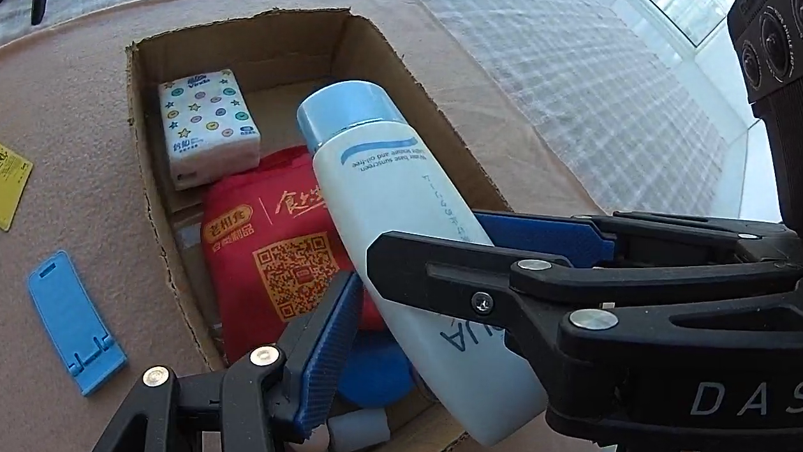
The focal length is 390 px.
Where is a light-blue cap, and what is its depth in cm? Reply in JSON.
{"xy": [348, 104], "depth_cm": 14.4}
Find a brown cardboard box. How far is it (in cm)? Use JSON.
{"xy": [281, 55], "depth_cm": 25.1}
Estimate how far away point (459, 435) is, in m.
0.14
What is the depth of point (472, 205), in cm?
23.6
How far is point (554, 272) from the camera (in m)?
0.07
